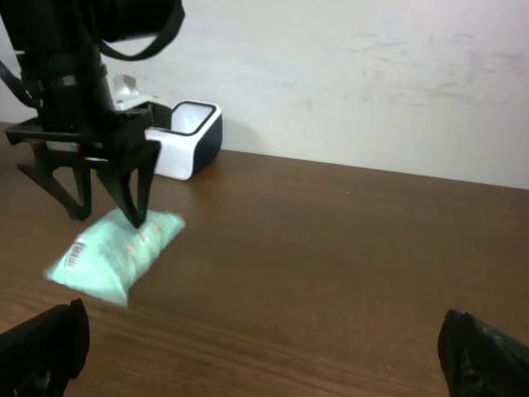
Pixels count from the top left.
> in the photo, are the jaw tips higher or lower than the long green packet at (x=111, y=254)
The jaw tips are lower in the photo.
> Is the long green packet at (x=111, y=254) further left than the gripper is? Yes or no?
yes
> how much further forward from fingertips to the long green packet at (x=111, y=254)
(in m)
About 0.202 metres along the axis.
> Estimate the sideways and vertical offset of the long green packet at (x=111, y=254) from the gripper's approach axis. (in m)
It's 0.132 metres left and 0.111 metres down in the gripper's frame.
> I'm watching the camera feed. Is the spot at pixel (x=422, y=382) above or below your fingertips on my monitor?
The spot at pixel (x=422, y=382) appears below the fingertips in the image.
